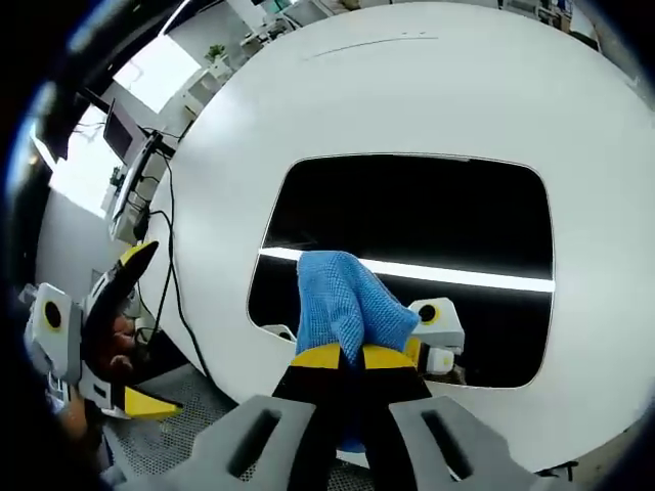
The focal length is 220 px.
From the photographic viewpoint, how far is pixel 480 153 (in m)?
0.132

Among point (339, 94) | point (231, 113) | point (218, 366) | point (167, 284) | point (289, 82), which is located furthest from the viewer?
point (231, 113)

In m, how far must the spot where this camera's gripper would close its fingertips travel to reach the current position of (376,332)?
0.030

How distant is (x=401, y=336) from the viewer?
10.0 cm

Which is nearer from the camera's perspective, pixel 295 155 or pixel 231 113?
pixel 295 155

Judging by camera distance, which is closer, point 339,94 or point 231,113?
point 339,94

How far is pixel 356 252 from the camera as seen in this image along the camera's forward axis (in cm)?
14.5

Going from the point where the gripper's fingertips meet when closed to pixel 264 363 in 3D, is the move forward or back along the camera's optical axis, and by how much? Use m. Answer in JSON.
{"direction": "forward", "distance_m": 0.024}

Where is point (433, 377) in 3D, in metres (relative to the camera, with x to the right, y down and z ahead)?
(0.056, 0.076, 0.102)

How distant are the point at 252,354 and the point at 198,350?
94 millimetres

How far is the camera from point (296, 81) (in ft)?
0.926

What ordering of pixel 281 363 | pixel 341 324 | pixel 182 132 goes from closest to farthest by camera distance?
1. pixel 341 324
2. pixel 281 363
3. pixel 182 132

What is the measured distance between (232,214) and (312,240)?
12.1 cm

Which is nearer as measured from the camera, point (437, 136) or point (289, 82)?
point (437, 136)

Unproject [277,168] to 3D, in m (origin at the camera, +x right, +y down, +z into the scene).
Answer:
(-0.065, -0.086, 0.212)

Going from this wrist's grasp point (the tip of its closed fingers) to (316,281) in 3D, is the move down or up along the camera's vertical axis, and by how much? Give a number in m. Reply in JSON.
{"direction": "up", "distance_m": 0.037}

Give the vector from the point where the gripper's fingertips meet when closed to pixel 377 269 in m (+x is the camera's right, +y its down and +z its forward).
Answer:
(0.013, -0.042, 0.008)

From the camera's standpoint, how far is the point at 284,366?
144 millimetres

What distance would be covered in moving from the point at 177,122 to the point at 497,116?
4602 mm

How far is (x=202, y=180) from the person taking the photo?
29.1 cm

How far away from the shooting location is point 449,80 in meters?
0.165

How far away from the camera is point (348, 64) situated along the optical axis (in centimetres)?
24.5

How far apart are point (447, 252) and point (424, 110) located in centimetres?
14.2

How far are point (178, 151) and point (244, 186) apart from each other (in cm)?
49.0

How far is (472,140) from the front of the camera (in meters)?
0.137

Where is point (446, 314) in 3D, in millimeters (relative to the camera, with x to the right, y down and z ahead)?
(62, 37, 108)

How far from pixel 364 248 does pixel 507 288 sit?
3.85 inches
